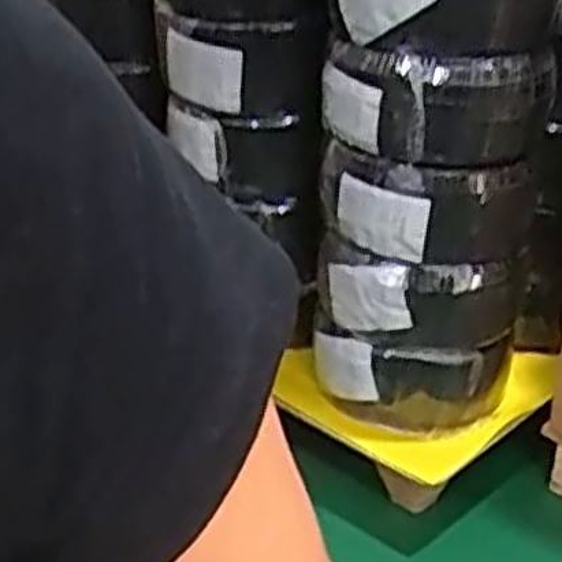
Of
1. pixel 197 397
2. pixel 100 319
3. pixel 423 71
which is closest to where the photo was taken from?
pixel 100 319

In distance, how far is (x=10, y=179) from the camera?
20.8 centimetres

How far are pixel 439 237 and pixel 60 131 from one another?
1366 mm

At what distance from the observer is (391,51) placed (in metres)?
1.54

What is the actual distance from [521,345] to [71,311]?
5.713 ft

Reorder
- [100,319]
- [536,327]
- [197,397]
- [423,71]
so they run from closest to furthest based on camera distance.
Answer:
[100,319], [197,397], [423,71], [536,327]

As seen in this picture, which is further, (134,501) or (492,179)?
(492,179)

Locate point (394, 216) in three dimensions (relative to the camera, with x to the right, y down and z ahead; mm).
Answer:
(169, -95, 1575)

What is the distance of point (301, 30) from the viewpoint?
5.471 ft

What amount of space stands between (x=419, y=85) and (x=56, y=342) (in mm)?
1350

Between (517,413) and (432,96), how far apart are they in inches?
21.64

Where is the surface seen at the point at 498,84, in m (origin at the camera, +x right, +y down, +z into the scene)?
(0.316, -0.285, 1.544)

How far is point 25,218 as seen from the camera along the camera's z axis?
0.687ft

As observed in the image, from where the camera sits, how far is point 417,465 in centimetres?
171.7

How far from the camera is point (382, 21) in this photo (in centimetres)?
152.8

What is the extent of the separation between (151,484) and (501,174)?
1397 mm

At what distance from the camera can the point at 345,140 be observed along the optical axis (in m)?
1.63

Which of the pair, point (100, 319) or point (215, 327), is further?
point (215, 327)

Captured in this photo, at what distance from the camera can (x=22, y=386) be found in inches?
8.56

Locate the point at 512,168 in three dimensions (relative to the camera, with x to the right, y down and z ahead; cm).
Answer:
(34.6, -16.7, 158.0)

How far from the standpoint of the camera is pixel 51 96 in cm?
21.7

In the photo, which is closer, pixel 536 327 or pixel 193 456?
pixel 193 456
